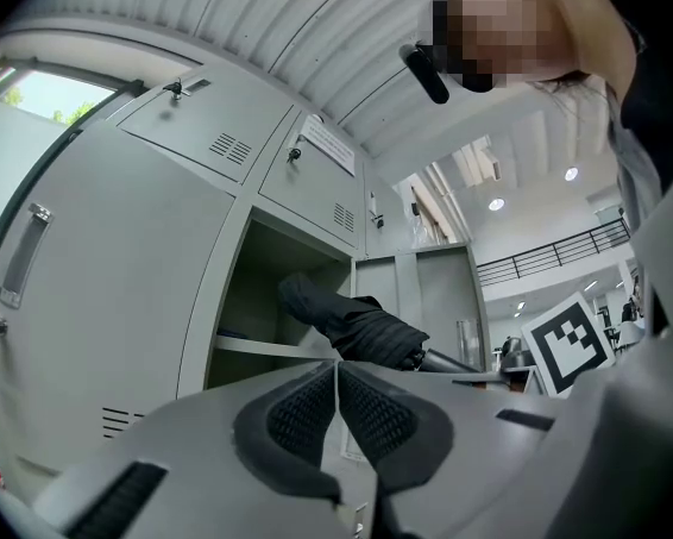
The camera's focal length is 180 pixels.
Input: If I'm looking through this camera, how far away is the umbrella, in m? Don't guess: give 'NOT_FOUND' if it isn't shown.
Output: 0.202 m
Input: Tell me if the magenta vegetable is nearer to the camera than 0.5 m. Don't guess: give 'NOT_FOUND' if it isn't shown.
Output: NOT_FOUND
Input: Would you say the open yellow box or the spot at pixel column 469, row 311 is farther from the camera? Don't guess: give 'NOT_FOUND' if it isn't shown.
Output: NOT_FOUND
